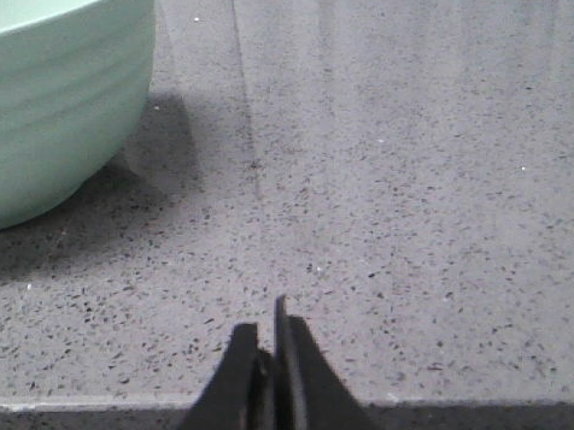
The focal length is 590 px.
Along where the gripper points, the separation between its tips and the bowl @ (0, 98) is 102 millimeters.
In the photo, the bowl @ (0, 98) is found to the left of the gripper.
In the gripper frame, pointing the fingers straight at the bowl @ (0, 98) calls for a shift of 91 millimeters left and 34 millimeters up.
